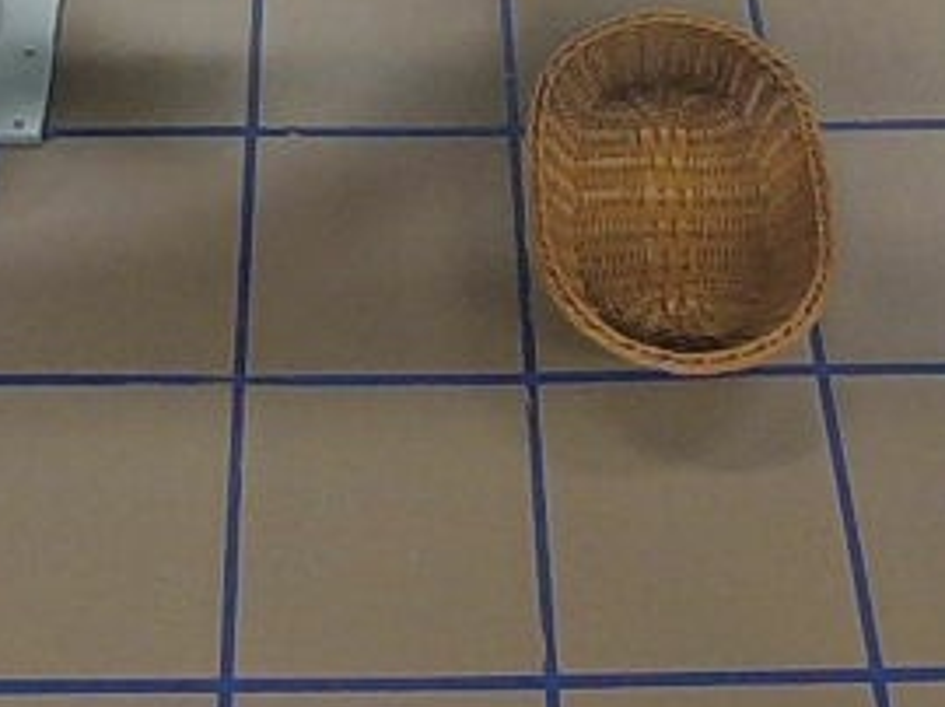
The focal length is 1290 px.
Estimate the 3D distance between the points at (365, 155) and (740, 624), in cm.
49.8
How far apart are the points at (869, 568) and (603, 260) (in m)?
0.313
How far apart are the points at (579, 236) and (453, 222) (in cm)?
11.1
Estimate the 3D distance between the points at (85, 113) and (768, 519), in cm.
68.6
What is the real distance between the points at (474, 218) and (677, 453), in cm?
26.3
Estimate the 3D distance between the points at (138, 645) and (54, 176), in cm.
42.0
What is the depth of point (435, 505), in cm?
100.9
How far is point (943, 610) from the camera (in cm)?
96.5
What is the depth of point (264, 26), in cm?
124.0
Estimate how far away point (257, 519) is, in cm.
100.5
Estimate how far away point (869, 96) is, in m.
1.193
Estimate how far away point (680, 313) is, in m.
1.072
